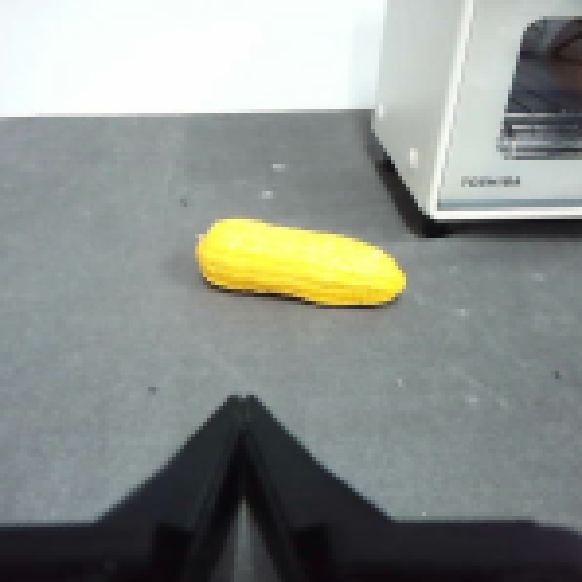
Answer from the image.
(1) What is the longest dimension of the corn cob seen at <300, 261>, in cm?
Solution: 13.6 centimeters
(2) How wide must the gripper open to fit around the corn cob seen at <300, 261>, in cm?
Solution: 4.3 centimeters
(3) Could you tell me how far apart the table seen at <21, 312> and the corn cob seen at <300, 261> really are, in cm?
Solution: 18.1 centimeters
